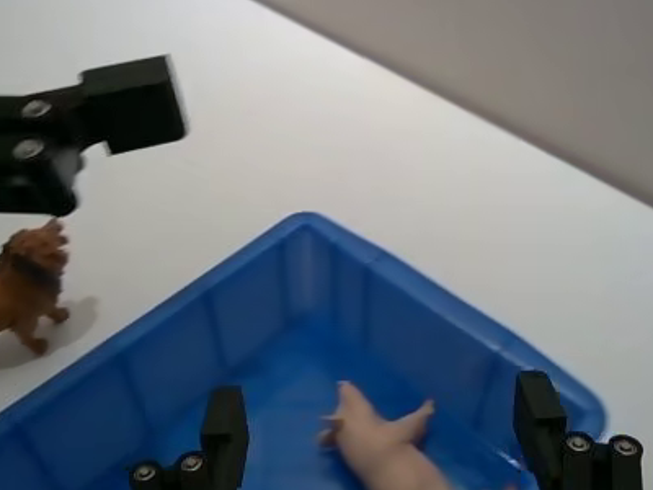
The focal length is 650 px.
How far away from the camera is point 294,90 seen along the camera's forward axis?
55.4 cm

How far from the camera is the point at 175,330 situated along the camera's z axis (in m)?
0.302

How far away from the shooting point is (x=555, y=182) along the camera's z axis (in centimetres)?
46.8

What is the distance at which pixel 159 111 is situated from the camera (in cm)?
14.0

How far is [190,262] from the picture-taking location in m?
0.419

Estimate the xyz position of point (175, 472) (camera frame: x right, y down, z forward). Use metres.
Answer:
(-0.034, 0.052, 0.149)

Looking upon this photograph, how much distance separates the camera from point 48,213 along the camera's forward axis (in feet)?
0.447

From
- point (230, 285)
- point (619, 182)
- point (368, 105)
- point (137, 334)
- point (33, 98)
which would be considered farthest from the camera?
point (368, 105)

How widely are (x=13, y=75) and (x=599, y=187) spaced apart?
501mm

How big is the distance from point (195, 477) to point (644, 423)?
10.86 inches

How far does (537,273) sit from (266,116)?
25.3 centimetres

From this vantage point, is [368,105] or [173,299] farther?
[368,105]

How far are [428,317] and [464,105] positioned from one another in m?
0.296

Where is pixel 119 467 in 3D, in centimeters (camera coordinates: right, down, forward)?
(-9.8, 10.7, 31.4)

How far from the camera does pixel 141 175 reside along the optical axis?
479 millimetres

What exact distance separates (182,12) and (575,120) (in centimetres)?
40.1

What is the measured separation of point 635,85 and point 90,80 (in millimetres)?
396

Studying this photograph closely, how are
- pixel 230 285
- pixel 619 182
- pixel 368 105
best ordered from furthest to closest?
pixel 368 105 → pixel 619 182 → pixel 230 285

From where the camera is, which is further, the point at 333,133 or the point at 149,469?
the point at 333,133

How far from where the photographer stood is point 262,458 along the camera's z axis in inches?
12.53

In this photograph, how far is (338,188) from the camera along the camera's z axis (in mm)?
467

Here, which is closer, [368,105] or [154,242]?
[154,242]

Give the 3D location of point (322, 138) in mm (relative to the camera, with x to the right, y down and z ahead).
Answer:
(-3, -85, 509)
